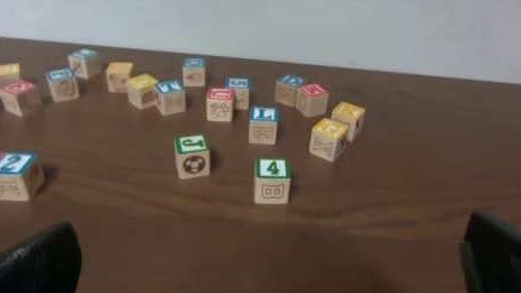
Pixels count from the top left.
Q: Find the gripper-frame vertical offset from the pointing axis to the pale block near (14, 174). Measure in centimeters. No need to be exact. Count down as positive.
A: 10
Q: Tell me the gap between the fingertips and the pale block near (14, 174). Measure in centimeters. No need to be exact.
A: 30
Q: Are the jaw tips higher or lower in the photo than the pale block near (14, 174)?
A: lower
